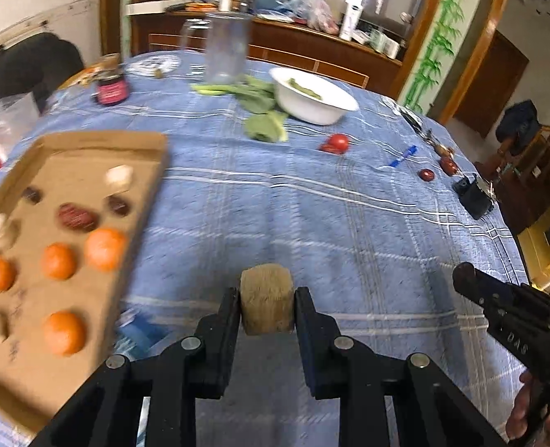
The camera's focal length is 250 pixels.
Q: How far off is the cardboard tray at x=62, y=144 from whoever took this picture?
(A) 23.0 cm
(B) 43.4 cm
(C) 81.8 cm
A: (A)
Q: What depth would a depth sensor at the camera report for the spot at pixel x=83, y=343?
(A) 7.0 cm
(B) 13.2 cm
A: (B)
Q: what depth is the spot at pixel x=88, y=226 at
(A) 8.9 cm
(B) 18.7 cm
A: (B)
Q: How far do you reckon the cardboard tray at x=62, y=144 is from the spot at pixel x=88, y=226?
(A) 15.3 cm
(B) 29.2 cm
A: (A)
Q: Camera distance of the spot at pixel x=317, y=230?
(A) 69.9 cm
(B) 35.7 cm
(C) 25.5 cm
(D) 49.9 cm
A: (C)
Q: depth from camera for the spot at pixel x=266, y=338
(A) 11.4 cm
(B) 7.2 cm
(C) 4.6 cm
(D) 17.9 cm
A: (D)
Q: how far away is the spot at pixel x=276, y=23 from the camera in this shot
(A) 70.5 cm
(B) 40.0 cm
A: (A)
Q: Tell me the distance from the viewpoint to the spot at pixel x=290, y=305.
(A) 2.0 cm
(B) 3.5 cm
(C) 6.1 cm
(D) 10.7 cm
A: (D)
